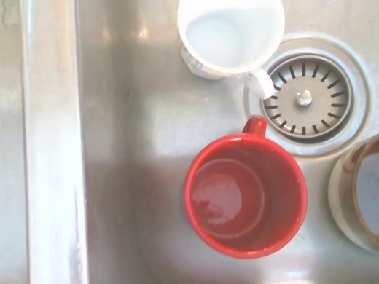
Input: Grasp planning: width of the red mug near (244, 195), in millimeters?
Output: 94 mm
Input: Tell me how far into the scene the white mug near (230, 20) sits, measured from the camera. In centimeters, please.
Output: 41.1 cm
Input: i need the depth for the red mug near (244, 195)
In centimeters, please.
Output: 41.8 cm
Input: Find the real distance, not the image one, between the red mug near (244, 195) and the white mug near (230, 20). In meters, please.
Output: 0.166 m
